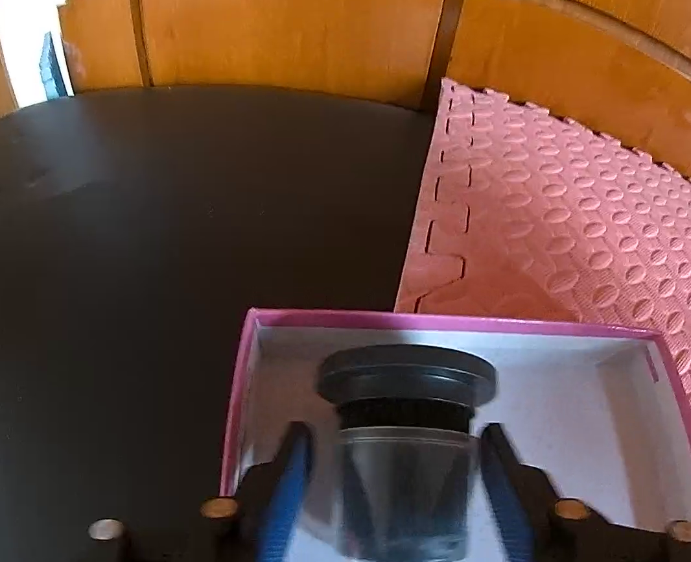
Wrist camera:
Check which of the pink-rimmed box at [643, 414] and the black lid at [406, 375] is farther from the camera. the pink-rimmed box
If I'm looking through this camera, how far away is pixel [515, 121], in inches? around 12.9 inches
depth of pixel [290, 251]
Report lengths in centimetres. around 24.7 centimetres
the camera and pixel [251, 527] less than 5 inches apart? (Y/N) Y
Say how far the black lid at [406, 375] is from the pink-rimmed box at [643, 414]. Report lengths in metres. around 0.141 metres
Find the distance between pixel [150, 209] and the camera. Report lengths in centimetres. around 27.8 centimetres
